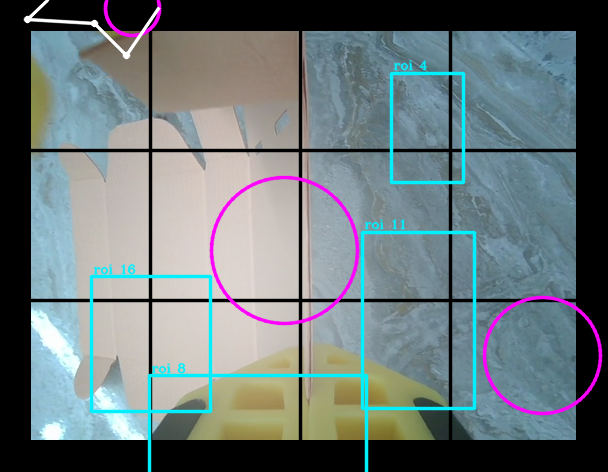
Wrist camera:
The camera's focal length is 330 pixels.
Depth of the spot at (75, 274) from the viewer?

0.297 m.

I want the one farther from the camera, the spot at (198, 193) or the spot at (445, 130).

The spot at (445, 130).

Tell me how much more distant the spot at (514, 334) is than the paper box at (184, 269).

0.095 m.

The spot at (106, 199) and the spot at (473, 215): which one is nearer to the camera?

The spot at (106, 199).

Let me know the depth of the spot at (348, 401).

0.074 m.

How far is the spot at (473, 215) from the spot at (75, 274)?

0.395 m.

